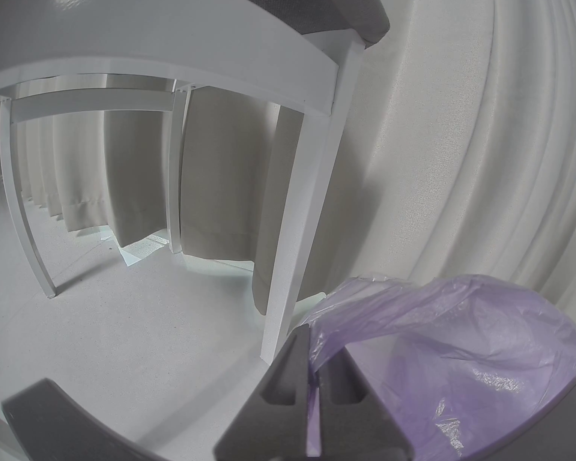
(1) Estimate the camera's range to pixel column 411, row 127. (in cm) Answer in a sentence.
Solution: Pixel column 411, row 127 has a depth from the camera of 23cm.
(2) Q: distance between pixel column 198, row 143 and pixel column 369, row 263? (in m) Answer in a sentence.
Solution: Measured point to point, pixel column 198, row 143 and pixel column 369, row 263 are 0.39m apart.
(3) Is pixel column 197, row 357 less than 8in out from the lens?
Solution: No.
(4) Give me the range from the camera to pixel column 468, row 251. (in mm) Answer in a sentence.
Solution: Pixel column 468, row 251 has a depth from the camera of 252mm.
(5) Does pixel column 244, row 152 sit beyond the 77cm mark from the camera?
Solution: No.
